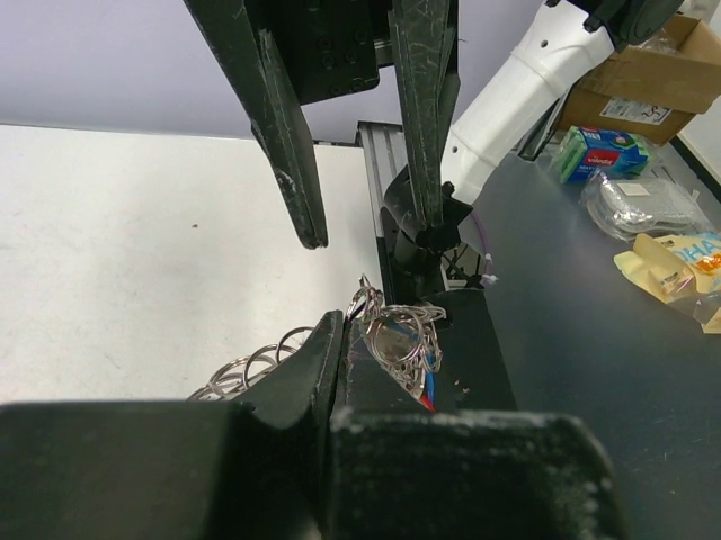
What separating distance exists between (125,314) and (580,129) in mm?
708

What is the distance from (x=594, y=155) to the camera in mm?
691

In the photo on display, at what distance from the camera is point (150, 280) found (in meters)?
0.516

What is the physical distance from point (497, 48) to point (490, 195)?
225mm

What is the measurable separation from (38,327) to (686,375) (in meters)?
0.750

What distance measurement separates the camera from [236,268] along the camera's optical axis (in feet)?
1.786

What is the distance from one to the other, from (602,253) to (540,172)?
18.2cm

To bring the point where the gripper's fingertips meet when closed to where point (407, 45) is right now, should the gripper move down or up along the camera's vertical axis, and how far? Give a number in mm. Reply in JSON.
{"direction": "up", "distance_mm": 88}

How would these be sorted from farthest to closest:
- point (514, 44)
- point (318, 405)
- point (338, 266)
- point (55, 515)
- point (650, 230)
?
point (514, 44) → point (650, 230) → point (338, 266) → point (318, 405) → point (55, 515)

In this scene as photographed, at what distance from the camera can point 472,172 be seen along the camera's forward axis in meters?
0.438

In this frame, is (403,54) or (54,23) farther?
(54,23)

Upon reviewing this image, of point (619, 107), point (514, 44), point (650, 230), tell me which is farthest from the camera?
point (619, 107)

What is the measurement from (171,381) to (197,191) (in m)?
0.282

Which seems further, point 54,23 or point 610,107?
point 610,107

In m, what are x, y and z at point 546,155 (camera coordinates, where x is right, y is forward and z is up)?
(0.336, 0.784, 0.212)

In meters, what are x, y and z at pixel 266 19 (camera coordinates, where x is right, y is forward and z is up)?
(-0.030, 0.146, 0.085)

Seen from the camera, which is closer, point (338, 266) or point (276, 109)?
point (276, 109)

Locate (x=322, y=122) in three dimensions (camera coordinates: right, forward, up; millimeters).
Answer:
(-59, 742, 257)

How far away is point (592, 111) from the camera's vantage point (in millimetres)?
822

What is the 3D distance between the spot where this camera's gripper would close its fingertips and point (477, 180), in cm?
34.3

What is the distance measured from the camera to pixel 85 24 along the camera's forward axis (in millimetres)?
598

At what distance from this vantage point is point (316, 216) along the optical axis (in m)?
0.159

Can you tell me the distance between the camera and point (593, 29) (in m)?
0.367

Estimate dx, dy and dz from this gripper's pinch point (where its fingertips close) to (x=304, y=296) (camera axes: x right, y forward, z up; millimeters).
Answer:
(-59, 383, -9)

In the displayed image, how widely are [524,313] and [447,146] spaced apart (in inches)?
9.77

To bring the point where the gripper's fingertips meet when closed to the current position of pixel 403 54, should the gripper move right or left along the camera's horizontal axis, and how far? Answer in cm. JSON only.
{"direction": "right", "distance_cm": 1.9}

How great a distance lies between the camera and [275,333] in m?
0.497
